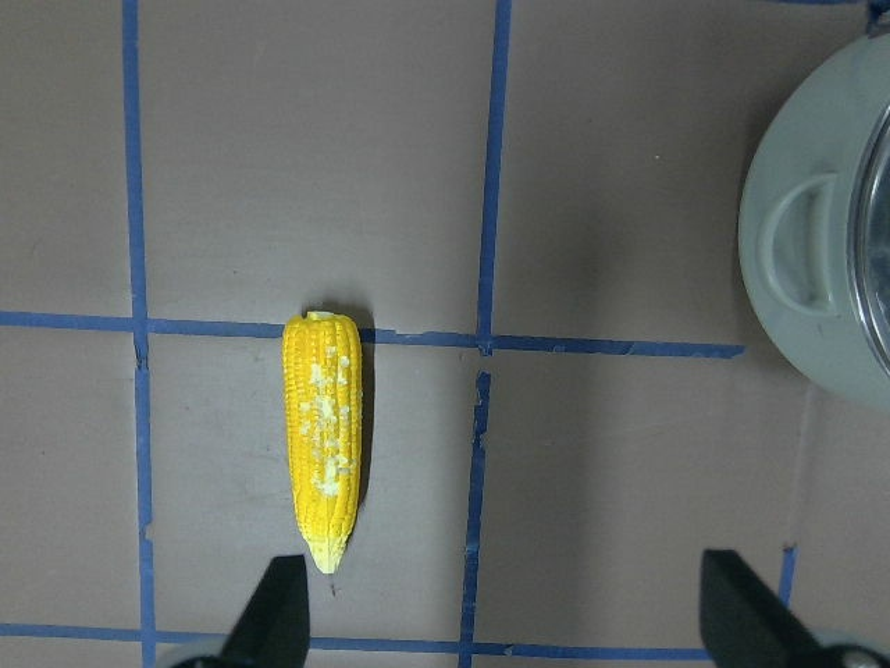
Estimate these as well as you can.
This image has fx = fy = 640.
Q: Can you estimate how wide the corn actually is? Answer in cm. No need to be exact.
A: roughly 5 cm
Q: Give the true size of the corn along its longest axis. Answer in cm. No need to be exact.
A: roughly 18 cm
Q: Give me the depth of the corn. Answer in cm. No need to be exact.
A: roughly 40 cm
